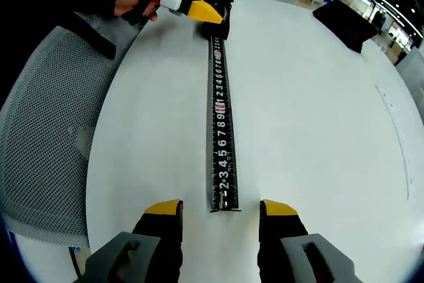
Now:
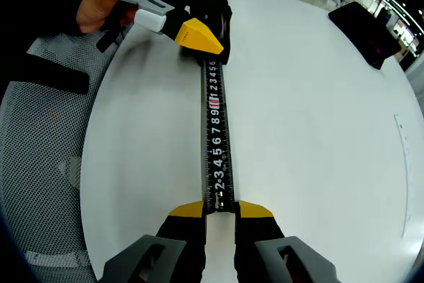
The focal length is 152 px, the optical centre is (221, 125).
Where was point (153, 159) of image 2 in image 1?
[170, 95]
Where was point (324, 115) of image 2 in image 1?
[304, 73]
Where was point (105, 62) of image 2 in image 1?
[126, 43]
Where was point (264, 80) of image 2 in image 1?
[255, 51]
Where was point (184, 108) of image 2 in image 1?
[195, 65]
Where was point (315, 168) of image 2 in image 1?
[300, 105]
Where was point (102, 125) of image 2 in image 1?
[125, 80]
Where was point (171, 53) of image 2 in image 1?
[185, 35]
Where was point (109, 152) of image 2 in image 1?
[130, 97]
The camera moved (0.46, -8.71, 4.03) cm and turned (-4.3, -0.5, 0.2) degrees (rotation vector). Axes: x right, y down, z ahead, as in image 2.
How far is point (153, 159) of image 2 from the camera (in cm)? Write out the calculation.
Match in image 1: (170, 95)
Lens distortion: too large to triangulate
Depth ≈ 14.4 cm
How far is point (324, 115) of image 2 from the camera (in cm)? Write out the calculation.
Match in image 1: (304, 73)
Lens distortion: too large to triangulate
Depth ≈ 16.2 cm
